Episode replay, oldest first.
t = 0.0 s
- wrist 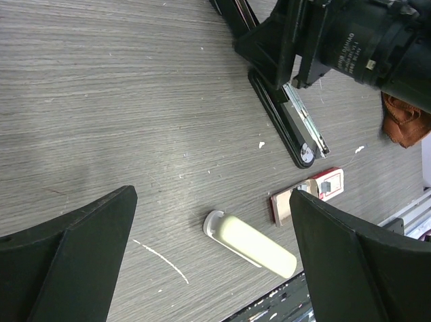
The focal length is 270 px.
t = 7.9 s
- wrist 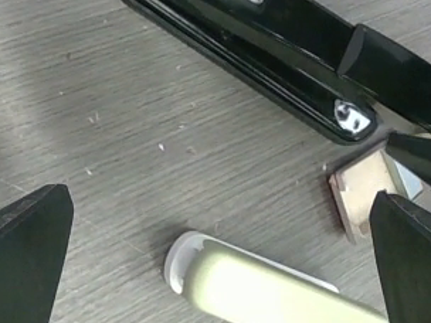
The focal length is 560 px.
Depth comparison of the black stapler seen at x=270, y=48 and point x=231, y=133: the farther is point x=231, y=133.
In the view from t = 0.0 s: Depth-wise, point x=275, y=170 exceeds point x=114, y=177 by 112 mm.
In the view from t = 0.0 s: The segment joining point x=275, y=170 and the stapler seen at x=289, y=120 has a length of 67 mm.
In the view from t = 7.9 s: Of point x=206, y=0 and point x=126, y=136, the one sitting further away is point x=126, y=136.
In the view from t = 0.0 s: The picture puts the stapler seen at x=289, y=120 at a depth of 320 mm.
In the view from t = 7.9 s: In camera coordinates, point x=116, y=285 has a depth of 254 mm.
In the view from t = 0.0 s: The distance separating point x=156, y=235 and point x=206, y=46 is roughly 201 mm.
